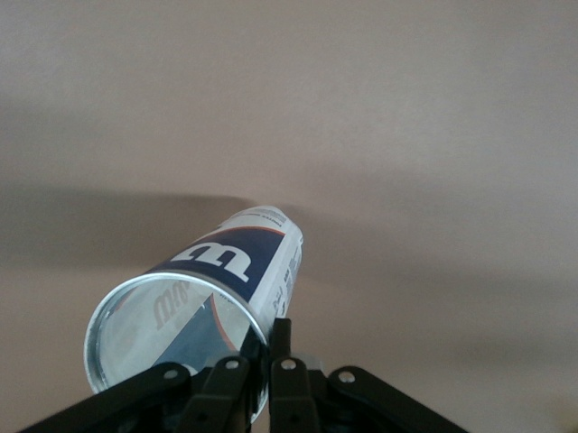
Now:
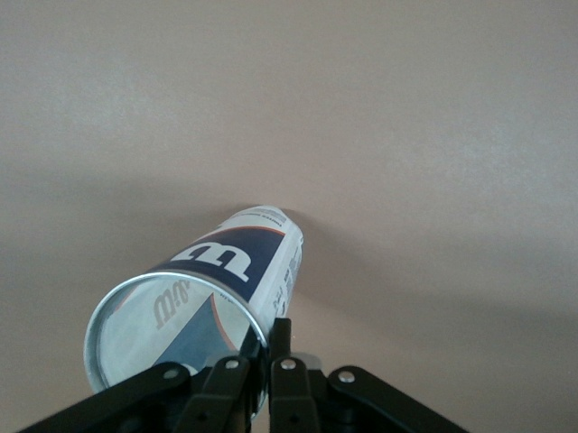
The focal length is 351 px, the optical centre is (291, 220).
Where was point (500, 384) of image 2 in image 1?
[413, 341]
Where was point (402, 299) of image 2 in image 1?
[343, 285]
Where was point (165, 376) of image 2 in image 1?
on the gripper
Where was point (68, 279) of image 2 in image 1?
[5, 294]
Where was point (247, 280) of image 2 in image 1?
moved
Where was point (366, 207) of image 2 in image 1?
[315, 208]
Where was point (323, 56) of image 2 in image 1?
[278, 67]
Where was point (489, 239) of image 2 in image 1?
[412, 232]
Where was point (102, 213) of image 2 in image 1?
[43, 223]
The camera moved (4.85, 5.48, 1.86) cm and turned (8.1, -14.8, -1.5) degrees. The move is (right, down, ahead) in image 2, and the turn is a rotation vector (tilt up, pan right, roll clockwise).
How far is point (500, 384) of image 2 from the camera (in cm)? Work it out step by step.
Same point in image 1: (413, 341)
Lens distortion: small
With the camera's turn undone = (413, 341) rotated by (-8.1, 14.8, 1.5) degrees = (536, 428)
Parallax in y = 428 - 384 = 44 px
Pixels from centre = 428 - 220 = 208 px
Depth = (focal length * move down - pixels from centre * move ahead) / parallax = (351 * 5.48 - 208 * 1.86) / 44 = (1923.48 - 386.88) / 44 = 1536.6 / 44 = 34.9 cm
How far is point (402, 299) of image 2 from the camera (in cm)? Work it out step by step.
Same point in image 1: (343, 285)
Lens distortion: small
With the camera's turn undone = (343, 285) rotated by (-8.1, 14.8, 1.5) degrees = (443, 348)
Parallax in y = 348 - 299 = 49 px
Pixels from centre = 348 - 220 = 128 px
Depth = (focal length * move down - pixels from centre * move ahead) / parallax = (351 * 5.48 - 128 * 1.86) / 49 = (1923.48 - 238.08) / 49 = 1685.4 / 49 = 34.4 cm
